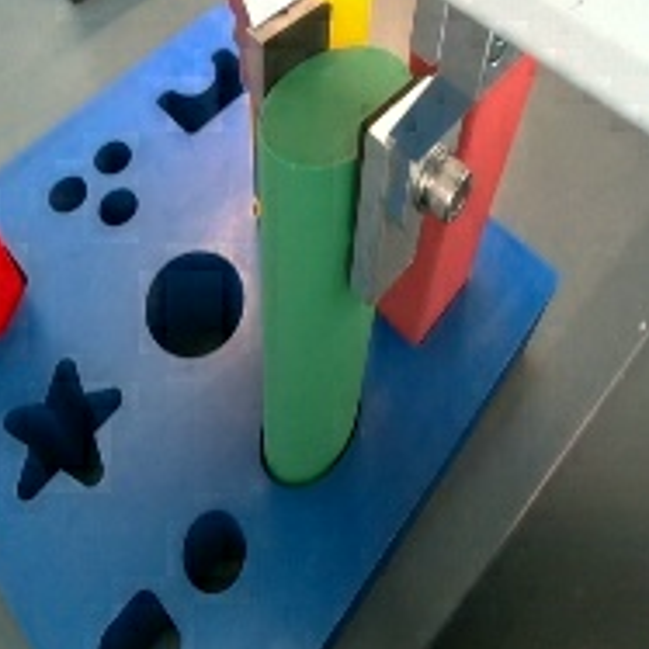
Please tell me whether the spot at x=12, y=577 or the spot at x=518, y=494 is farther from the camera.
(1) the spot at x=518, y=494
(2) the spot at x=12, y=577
(1)

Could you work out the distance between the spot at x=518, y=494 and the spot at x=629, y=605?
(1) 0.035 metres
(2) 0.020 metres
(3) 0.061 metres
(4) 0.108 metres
(4)

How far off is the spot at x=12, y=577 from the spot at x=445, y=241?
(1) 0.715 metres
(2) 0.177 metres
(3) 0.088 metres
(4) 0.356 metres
(2)

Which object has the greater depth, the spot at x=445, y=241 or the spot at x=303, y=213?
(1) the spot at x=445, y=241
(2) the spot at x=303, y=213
(1)

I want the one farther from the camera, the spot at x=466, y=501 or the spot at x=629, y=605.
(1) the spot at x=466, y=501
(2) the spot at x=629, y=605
(1)

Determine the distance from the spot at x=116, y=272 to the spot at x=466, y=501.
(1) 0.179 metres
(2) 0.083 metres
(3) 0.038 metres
(1)

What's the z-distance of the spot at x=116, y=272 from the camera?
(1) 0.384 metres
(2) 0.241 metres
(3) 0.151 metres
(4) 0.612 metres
(2)

